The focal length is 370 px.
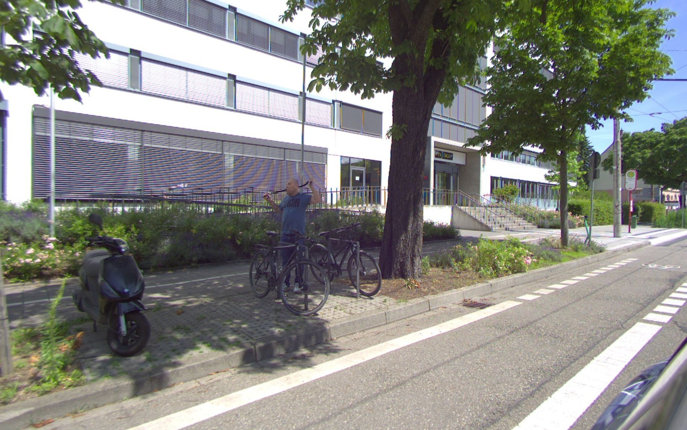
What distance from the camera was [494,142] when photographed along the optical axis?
42.0ft

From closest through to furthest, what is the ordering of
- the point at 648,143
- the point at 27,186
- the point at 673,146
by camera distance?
the point at 27,186
the point at 673,146
the point at 648,143

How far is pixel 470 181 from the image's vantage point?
1099 inches

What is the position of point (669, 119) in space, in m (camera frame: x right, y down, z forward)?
(30.25, -8.55, 34.95)

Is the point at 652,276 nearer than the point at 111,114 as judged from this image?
Yes

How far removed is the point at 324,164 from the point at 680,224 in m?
27.3

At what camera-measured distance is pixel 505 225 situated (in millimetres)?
21912

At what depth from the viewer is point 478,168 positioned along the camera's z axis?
27.4m

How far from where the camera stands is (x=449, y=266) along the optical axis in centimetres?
858

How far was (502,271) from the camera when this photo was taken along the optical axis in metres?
8.03

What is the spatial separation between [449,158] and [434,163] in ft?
12.4

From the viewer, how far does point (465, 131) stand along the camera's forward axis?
29463 millimetres

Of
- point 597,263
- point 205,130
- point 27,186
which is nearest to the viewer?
point 597,263

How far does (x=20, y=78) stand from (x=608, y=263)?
1296 centimetres

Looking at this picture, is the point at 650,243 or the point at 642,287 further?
the point at 650,243

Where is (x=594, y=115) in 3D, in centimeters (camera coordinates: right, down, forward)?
(733, -279, 1095)

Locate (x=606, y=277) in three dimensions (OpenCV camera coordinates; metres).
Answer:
(5.78, 1.32, 8.31)

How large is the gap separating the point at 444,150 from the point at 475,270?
61.5 feet

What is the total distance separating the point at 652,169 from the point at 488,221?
25.2 meters

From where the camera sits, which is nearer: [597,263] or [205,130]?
[597,263]

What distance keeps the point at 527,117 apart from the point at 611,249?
5.44 meters

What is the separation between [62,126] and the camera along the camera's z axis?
12873 mm

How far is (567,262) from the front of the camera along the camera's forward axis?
9978 mm
